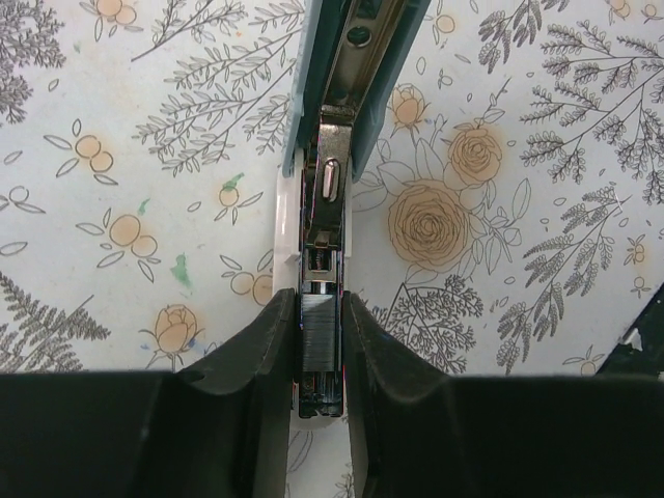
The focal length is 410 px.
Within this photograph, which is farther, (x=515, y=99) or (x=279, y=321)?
(x=515, y=99)

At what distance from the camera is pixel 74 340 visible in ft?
0.508

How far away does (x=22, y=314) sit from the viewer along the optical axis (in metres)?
0.153

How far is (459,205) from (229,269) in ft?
0.348

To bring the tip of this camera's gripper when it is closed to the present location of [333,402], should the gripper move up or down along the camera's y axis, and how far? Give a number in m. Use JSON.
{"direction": "down", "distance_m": 0.032}

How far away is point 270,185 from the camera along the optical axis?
0.172 m

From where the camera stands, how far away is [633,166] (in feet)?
0.669

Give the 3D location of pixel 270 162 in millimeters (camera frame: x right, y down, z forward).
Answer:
(-23, -38, 173)

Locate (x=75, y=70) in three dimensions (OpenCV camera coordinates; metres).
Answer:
(-0.101, -0.074, 0.163)

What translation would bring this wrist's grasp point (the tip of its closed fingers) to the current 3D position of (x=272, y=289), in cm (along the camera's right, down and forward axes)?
(-2.0, -0.3, 1.6)

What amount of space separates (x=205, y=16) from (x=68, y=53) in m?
0.058

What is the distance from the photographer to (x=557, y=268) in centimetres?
19.2

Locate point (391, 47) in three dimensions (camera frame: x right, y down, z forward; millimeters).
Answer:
(18, -55, 108)

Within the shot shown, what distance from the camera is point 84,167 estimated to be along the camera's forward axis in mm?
160

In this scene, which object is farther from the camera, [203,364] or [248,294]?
[248,294]

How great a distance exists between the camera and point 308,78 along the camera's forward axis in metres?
0.117

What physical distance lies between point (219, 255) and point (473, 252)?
0.370 ft

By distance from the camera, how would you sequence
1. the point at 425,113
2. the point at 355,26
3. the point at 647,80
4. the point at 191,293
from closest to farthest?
1. the point at 355,26
2. the point at 191,293
3. the point at 425,113
4. the point at 647,80

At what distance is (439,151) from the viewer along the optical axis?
187mm

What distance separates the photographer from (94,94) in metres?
0.163

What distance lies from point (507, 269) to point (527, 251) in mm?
13

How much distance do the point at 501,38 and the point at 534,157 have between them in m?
0.060

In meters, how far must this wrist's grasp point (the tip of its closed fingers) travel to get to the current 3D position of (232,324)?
0.041

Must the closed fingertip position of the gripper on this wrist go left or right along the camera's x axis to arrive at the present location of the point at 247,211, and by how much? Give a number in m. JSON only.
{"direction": "left", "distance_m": 0.030}

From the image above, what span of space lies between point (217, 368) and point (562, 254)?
17.9cm

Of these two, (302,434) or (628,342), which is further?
(628,342)

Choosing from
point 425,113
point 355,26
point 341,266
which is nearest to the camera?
point 355,26
